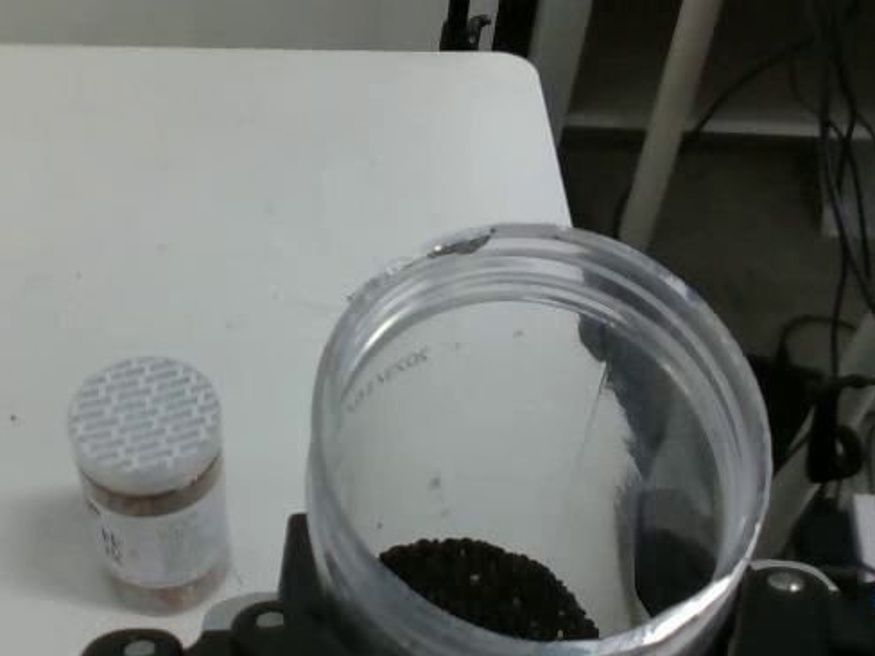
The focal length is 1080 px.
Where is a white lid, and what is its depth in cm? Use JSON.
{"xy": [146, 414], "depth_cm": 45.1}
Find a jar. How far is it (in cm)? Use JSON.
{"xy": [533, 393], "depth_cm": 19.6}
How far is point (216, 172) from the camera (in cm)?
73.7
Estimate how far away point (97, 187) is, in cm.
72.6
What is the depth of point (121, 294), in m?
0.66
